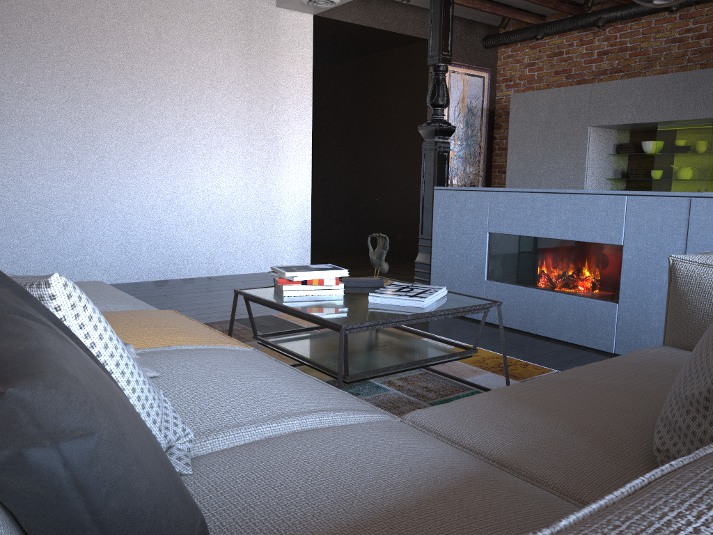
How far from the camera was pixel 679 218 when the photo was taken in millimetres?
2855

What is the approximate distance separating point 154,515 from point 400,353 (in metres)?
1.87

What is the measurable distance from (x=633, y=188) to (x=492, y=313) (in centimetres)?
322

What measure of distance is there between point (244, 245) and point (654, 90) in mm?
3801

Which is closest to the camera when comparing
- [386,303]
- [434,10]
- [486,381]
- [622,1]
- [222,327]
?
[386,303]

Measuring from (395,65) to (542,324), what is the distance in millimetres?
4606

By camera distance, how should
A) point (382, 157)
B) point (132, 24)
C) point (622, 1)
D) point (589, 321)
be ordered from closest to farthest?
point (589, 321) → point (132, 24) → point (622, 1) → point (382, 157)

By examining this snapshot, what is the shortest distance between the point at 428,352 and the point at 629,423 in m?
1.25

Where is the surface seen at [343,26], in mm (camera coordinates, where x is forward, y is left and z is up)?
(6246, 130, 2474)

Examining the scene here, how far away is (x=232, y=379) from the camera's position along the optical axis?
4.42 ft

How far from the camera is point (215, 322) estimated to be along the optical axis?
3680 mm

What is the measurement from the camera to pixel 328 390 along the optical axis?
142 cm

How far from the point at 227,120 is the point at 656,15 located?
4.14 m

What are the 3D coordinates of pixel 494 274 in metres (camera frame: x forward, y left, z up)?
(3.78, -0.85, -0.02)

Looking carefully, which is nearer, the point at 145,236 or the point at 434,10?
the point at 434,10

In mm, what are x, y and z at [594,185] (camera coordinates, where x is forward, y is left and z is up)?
(5879, -2271, 817)

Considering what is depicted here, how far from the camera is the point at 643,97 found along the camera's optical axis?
5.29 meters

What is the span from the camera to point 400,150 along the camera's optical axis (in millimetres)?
7219

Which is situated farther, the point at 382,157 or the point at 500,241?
the point at 382,157

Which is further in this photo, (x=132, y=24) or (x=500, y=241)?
(x=132, y=24)

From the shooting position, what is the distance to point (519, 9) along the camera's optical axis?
654 cm

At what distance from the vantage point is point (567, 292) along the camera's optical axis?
3383 mm

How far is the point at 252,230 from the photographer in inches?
225
